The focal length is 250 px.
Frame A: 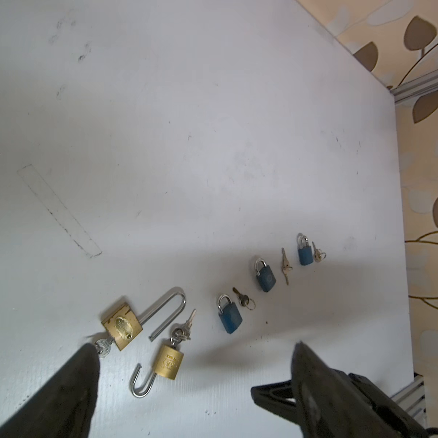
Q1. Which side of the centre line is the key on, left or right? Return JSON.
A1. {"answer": "right"}

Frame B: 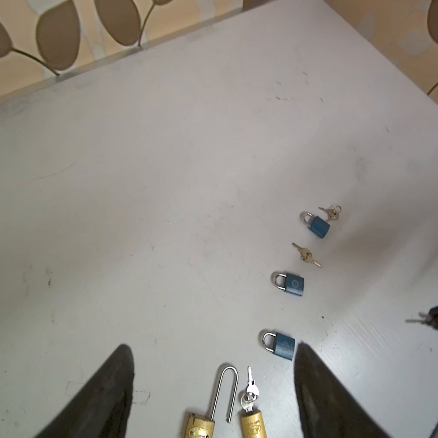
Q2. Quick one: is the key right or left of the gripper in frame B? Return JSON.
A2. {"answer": "right"}

